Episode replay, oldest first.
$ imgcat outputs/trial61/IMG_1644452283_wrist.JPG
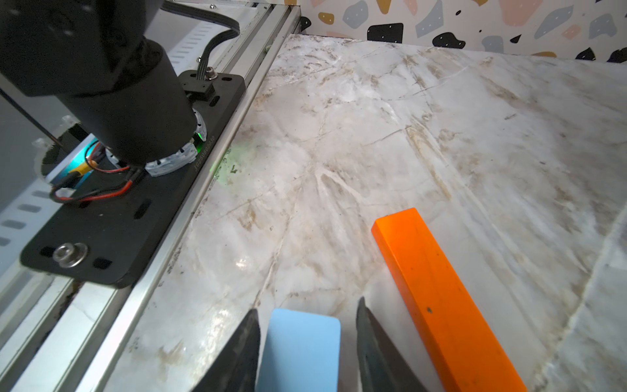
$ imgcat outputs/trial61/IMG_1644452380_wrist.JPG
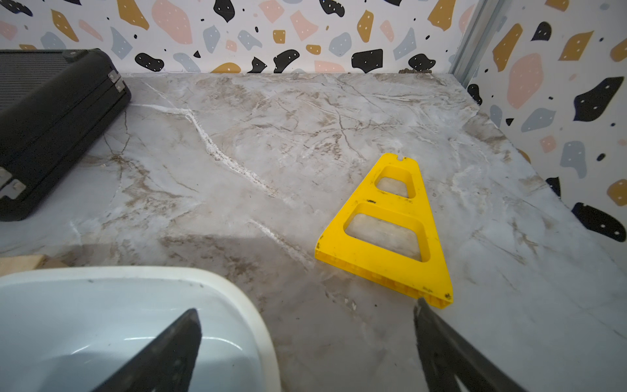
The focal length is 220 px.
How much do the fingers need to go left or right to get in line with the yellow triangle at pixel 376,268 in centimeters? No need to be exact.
Something like 5 centimeters to the right.

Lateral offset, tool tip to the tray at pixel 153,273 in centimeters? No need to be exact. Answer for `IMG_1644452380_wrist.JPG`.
Estimate: 7 centimeters to the left.

